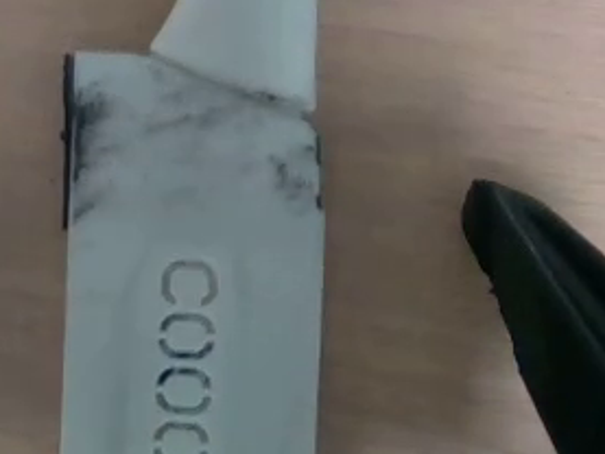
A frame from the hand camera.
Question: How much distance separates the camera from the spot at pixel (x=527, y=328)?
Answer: 4.6 in.

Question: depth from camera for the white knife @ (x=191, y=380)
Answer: 4.6 in.

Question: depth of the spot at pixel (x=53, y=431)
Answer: 5.2 in.

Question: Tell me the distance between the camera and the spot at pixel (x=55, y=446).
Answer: 5.2 in.

